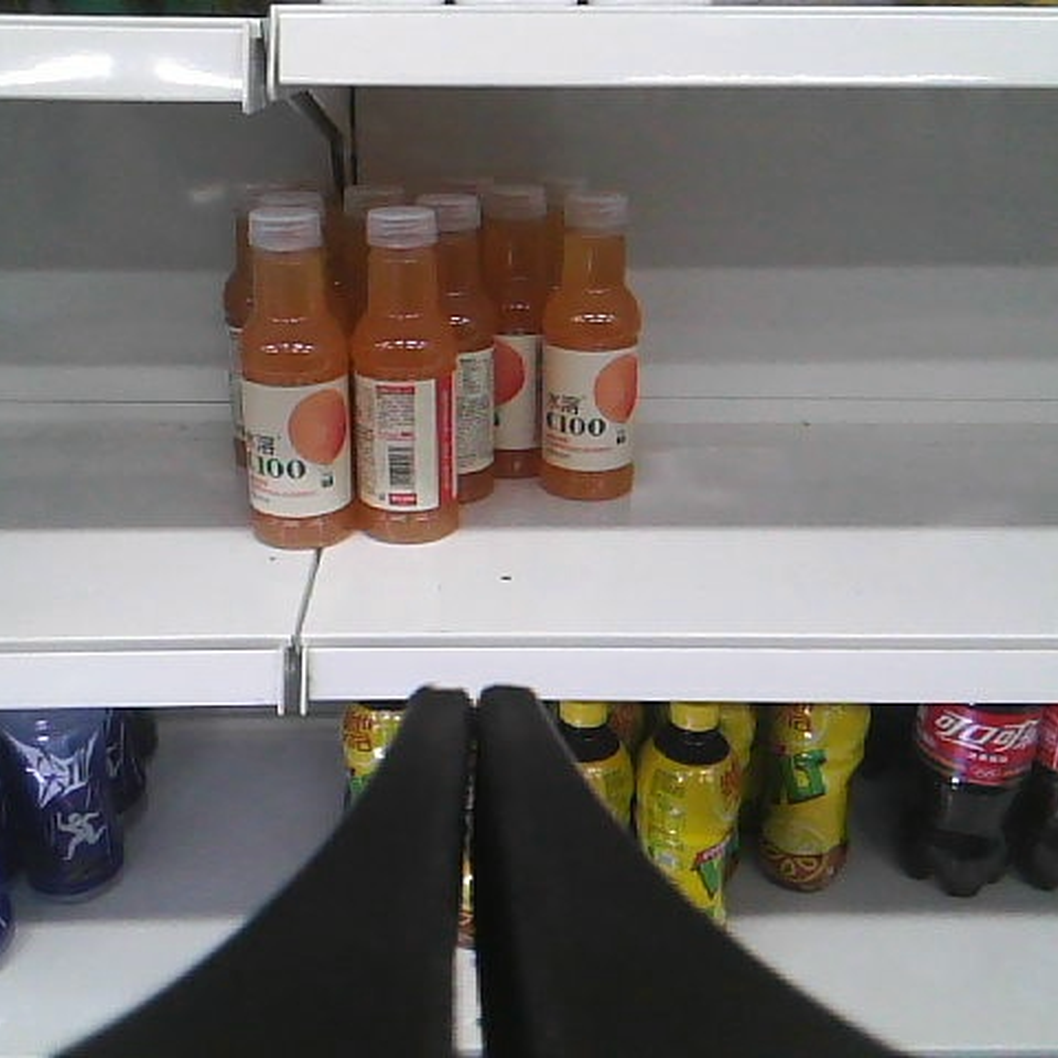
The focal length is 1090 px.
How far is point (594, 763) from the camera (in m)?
0.69
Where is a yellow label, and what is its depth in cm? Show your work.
Position in the image: (688, 803)
Edges: (638, 826), (729, 837)
Apparent size = sqrt((729 - 638)**2 + (837 - 826)**2) = 92 px
Actual size ~ 5.8 cm
Distance = focal length * actual size / apparent size = 1090 * 5.8 / 92 = 68.7 cm
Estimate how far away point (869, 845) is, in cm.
85.9
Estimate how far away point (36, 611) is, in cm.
59.8
